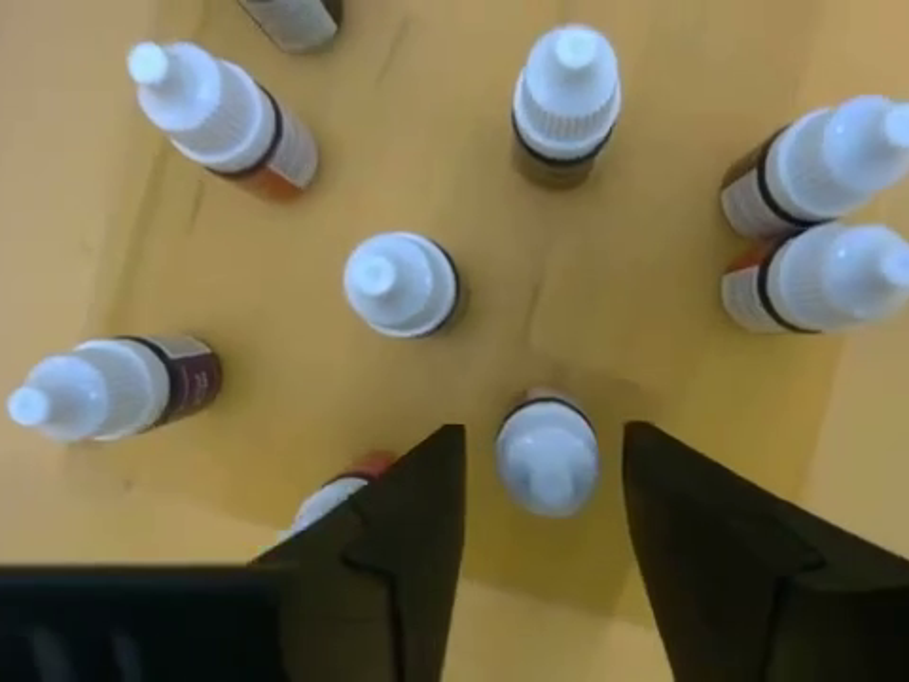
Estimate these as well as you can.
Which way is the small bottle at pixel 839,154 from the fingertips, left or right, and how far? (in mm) Right 42mm.
